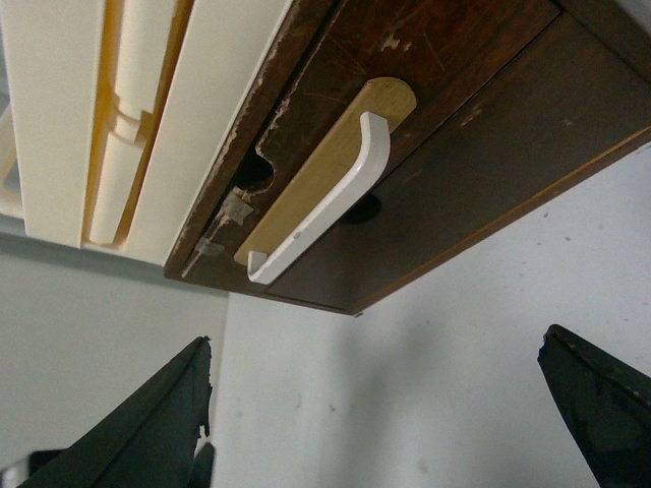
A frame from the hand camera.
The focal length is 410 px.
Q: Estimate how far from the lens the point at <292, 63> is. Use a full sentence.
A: The point at <292, 63> sits 0.184 metres from the camera.
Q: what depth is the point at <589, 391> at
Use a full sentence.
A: The point at <589, 391> has a depth from the camera of 0.083 metres.
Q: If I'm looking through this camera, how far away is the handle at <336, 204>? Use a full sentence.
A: The camera is separated from the handle at <336, 204> by 0.220 metres.
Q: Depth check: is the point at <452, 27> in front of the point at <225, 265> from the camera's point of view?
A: Yes
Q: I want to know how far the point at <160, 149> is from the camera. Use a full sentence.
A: Seen from the camera, the point at <160, 149> lies at a depth of 0.237 metres.
